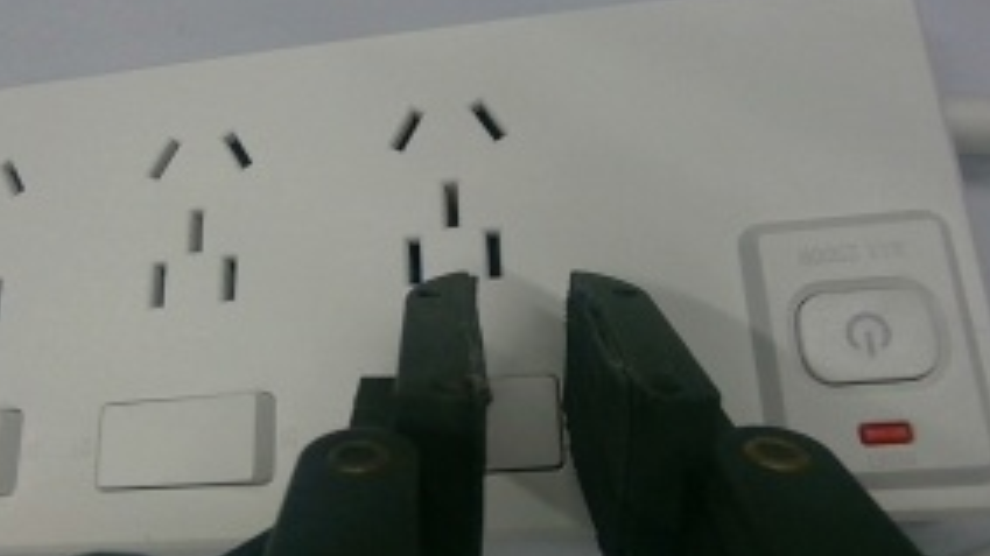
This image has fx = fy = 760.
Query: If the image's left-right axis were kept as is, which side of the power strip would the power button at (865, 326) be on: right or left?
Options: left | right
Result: right
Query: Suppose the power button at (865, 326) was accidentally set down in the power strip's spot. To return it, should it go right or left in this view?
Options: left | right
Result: right
